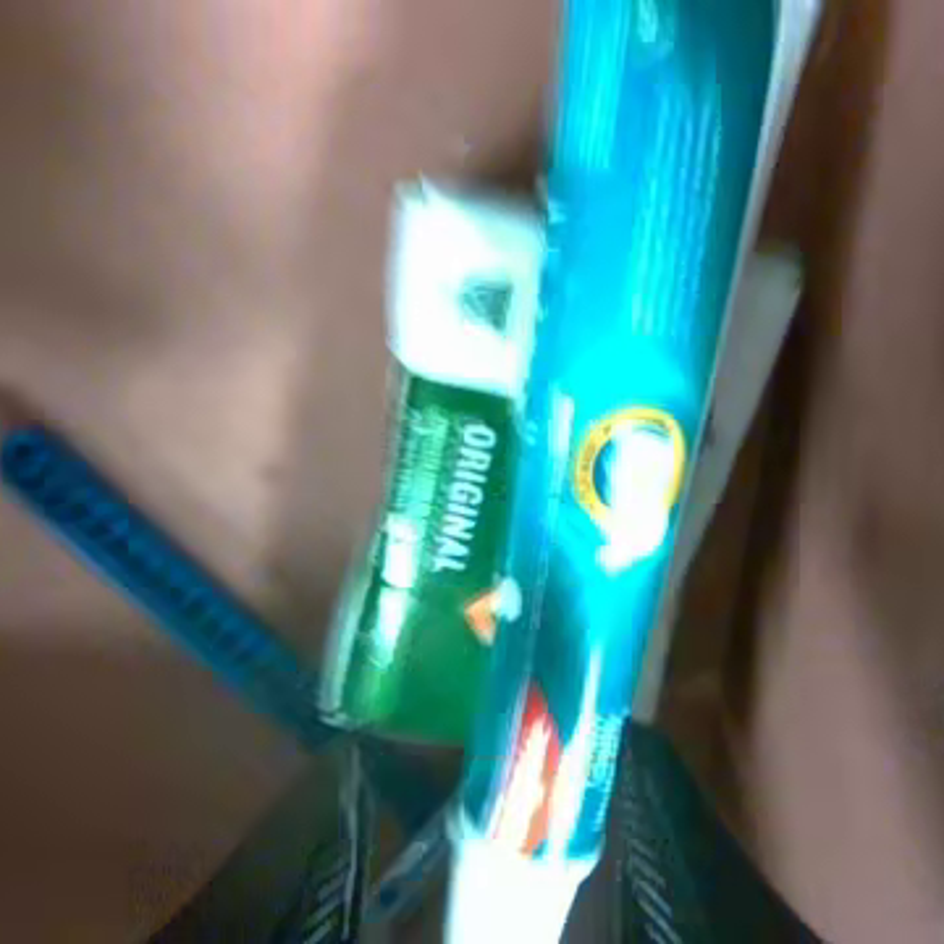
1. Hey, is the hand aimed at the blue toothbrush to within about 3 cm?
No
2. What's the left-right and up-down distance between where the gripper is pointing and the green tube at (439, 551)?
Left by 0.3 cm, then up by 0.6 cm
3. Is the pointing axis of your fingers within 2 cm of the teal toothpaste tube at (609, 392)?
No
